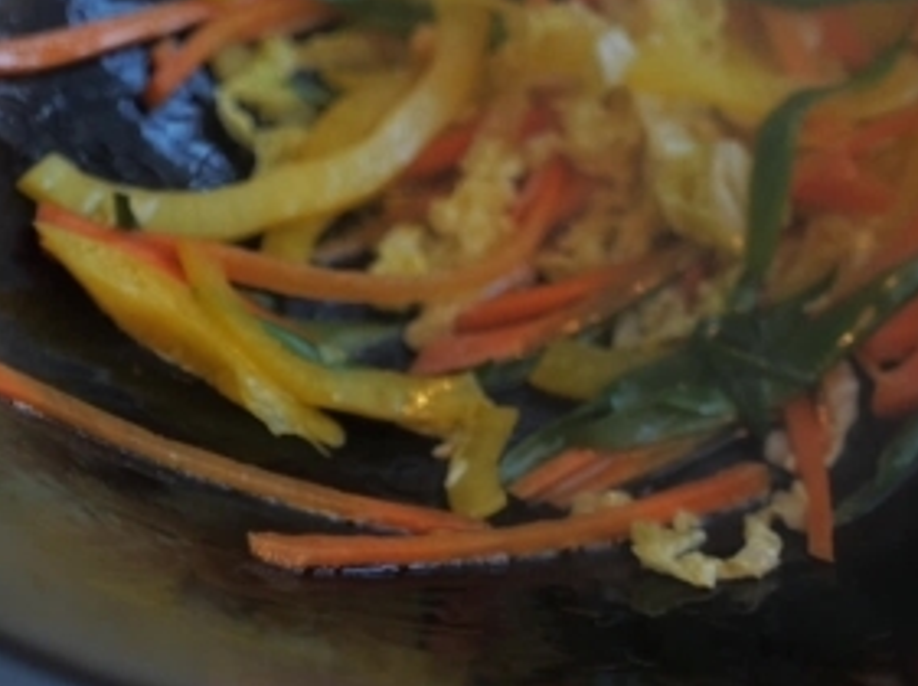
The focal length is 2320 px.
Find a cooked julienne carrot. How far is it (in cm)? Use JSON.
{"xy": [171, 449], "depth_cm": 28.5}
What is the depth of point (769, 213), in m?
0.323
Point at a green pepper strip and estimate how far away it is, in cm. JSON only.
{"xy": [906, 452], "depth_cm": 30.5}
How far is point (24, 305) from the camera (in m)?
0.298
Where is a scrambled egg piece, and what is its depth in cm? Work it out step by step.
Position in the image: (697, 563)
Edge pixels: (632, 547), (782, 553)
Apparent size = √((782 - 632)² + (553 - 547)²) = 150 px
Real size ≈ 1.9 cm
Distance = focal length · real size / apparent size = 2320 · 1.9 / 150 = 29.4 cm
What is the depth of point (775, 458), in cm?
31.2
